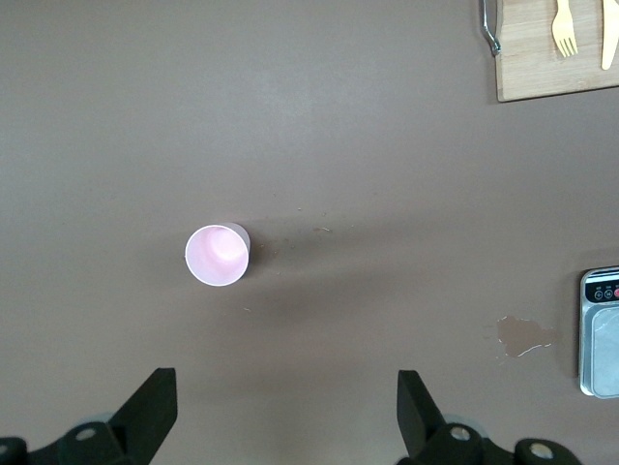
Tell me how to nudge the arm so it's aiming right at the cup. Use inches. left 4.9 inches, then up 0.2 inches
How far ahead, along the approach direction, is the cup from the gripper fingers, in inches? 14.4 inches
